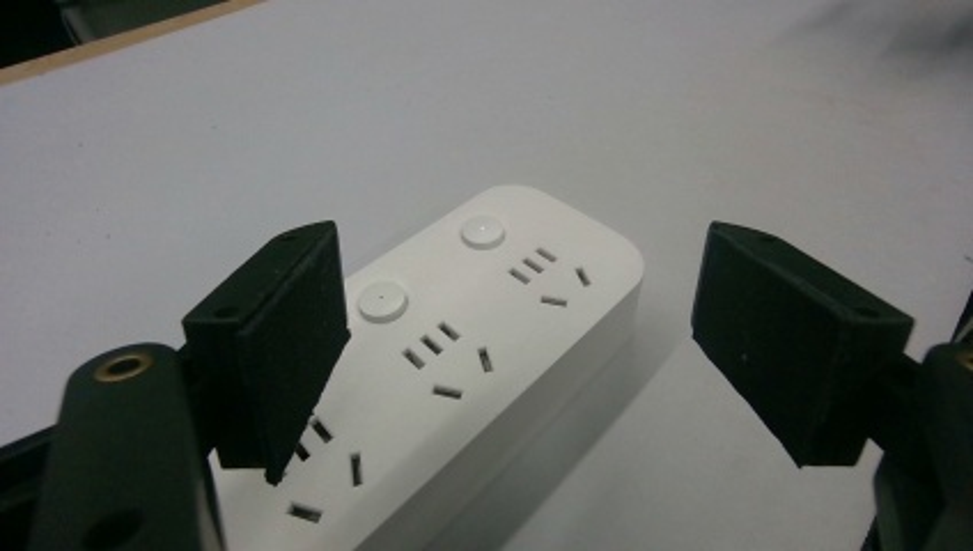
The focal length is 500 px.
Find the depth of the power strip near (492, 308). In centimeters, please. 14.9 cm
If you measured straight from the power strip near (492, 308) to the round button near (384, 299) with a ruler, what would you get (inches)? 1.3 in
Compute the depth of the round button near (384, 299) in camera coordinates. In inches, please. 5.9 in
